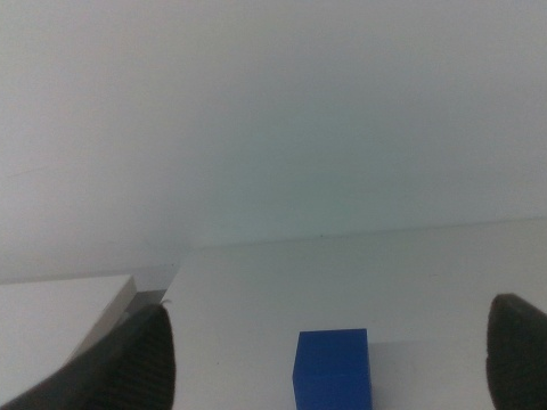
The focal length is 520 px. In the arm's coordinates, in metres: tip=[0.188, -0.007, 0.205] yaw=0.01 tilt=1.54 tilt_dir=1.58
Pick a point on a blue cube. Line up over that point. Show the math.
Blue cube: at (332, 380)
Spot straight below the gripper: below the image
Gap right in the image ≈ -0.002 m
Gap up in the image ≈ 0.169 m
Image right, in the arm's axes = (cos(yaw), sin(yaw)) = (cos(0.01), sin(0.01)) = (1.000, 0.010)
Image up, in the arm's axes = (-sin(yaw), cos(yaw)) = (-0.010, 1.000)
Move = gap right · image right + gap up · image up = -0.002 · (1.000, 0.010) + 0.169 · (-0.010, 1.000) = (-0.004, 0.169) m
Target = tip + move = (0.188, -0.007) + (-0.004, 0.169) = (0.184, 0.162) m
Length of the move = √((-0.004)² + 0.169²) = 0.169 m
Lined up before the move (within 0.02 m)? 0.169 ≥ 0.02, so no
